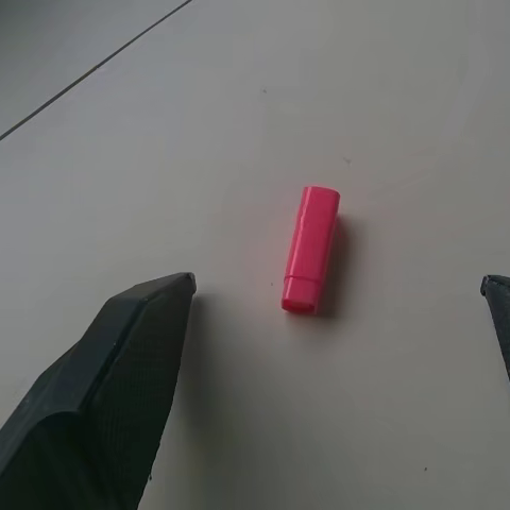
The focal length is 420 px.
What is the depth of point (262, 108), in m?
0.132
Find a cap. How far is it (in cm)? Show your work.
Location: (309, 249)
Edges: (297, 314), (323, 187)
Span in the image = sqrt((323 - 297)^2 + (314 - 187)^2) = 130 px
Physical span ≈ 3.2 cm
Distance from the camera = focal length * physical span / span in the image = 420 * 3.2 / 130 = 10.3 cm
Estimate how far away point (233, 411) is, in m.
0.092
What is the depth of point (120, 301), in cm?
7.2
